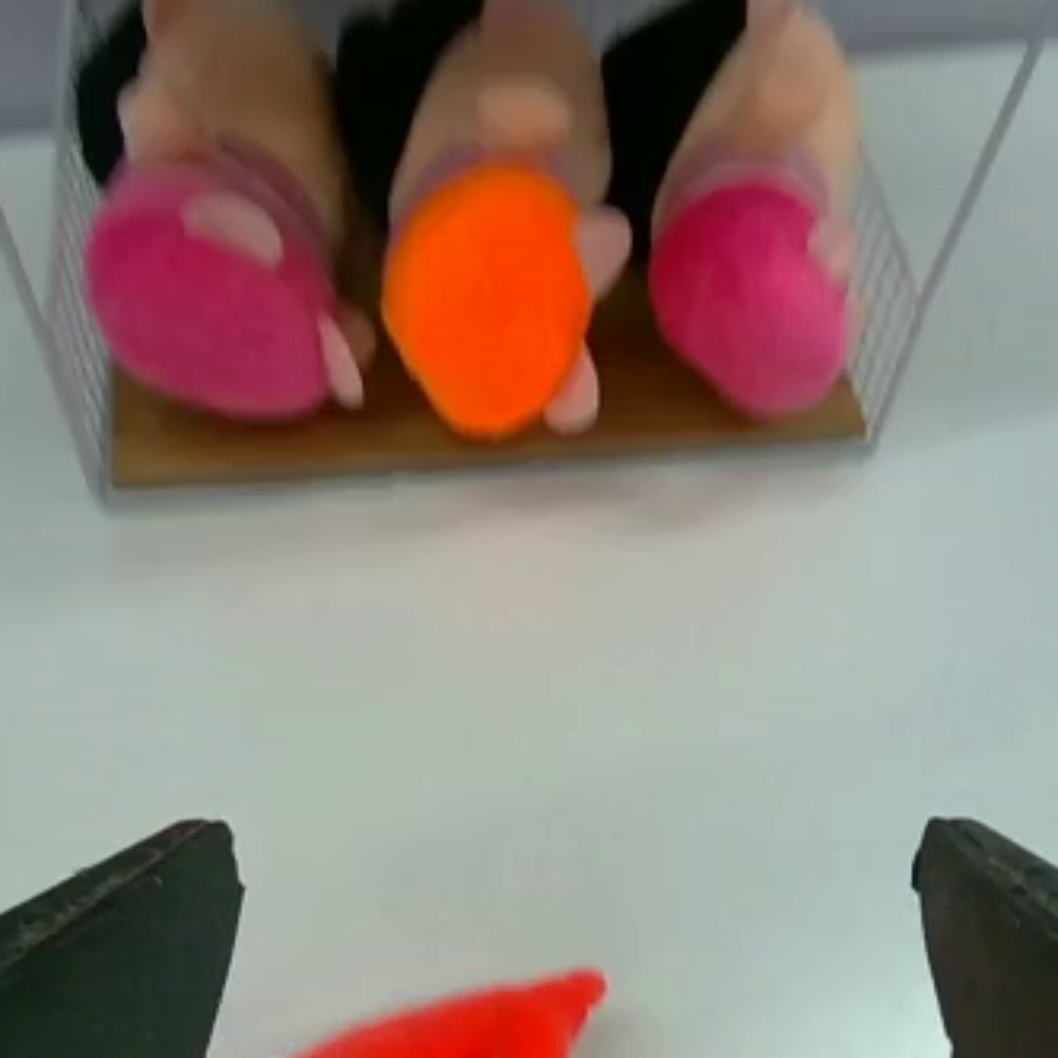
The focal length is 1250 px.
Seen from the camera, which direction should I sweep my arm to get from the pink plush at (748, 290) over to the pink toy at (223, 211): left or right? Left
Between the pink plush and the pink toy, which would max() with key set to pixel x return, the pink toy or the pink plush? The pink plush
